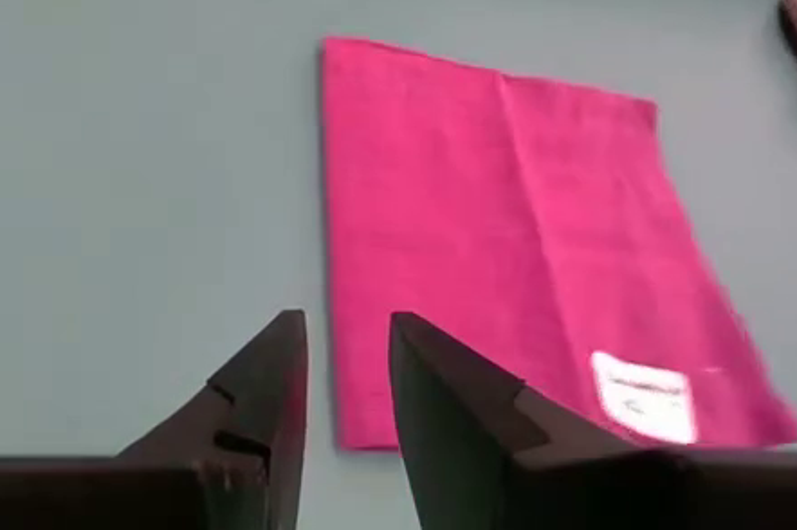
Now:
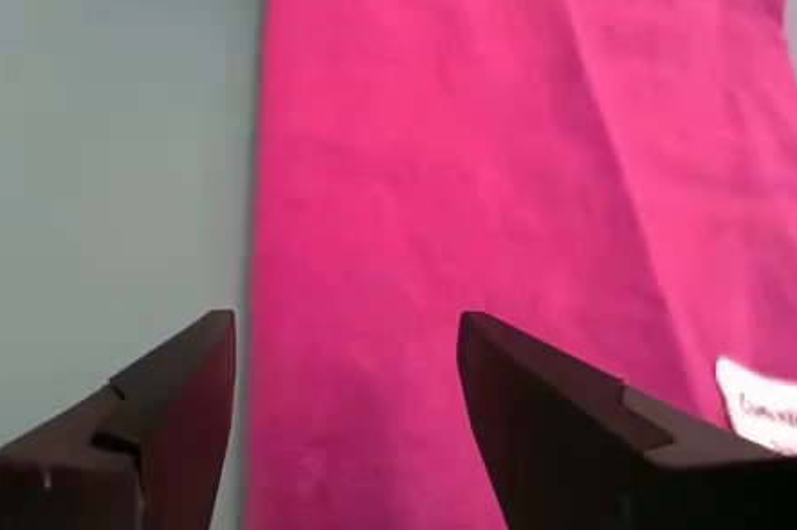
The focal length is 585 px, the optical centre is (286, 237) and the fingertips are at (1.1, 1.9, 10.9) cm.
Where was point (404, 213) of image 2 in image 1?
[420, 271]
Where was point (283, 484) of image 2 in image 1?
[357, 415]
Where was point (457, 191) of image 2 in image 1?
[451, 256]
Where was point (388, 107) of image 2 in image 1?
[408, 201]
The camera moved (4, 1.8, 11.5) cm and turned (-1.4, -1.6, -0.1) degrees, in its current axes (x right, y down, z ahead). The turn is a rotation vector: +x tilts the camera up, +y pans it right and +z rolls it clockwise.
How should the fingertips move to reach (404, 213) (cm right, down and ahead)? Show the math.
In image 1: (420, 271)
Lens distortion: small
With the camera's turn undone = (420, 271) rotated by (1.4, 1.6, 0.1) degrees = (437, 257)
Disparity in y = 257 - 213 = 44 px
Pixels from centre = 257 - 237 = 20 px
Depth = (focal length * move down - pixels from centre * move ahead) / disparity = (585 * 1.8 - 20 * 11.5) / 44 = (1053 - 230) / 44 = 823 / 44 = 18.7 cm
Right of the camera = (x - centre x) * depth / focal length = (404 - 286) * 18.7 / 585 = 3.8 cm
Down from the camera = (y - centre y) * depth / focal length = (213 - 237) * 18.7 / 585 = -0.8 cm
Offset = (right, down, depth) - fingertips = (3.8, -0.8, 18.7) - (1.1, 1.9, 10.9) = (2.7, -2.7, 7.8) cm
If I closed now, would that point be between the fingertips? no
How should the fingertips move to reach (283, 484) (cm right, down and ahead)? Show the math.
In image 1: (357, 415)
Lens distortion: small
With the camera's turn undone = (357, 415) rotated by (1.4, 1.6, 0.1) degrees = (373, 400)
Disparity in x = 373 - 283 = 90 px
Pixels from centre = 373 - 286 = 87 px
Depth = (focal length * move right - pixels from centre * move ahead) / disparity = (585 * 4 - 87 * 11.5) / 90 = (2340 - 1000.5) / 90 = 1339.5 / 90 = 14.9 cm
Right of the camera = (x - centre x) * depth / focal length = (283 - 286) * 14.9 / 585 = -0.1 cm
Down from the camera = (y - centre y) * depth / focal length = (484 - 237) * 14.9 / 585 = 6.3 cm
Offset = (right, down, depth) - fingertips = (-0.1, 6.3, 14.9) - (1.1, 1.9, 10.9) = (-1.2, 4.4, 4.0) cm
If I closed now, would that point be between the fingertips? no
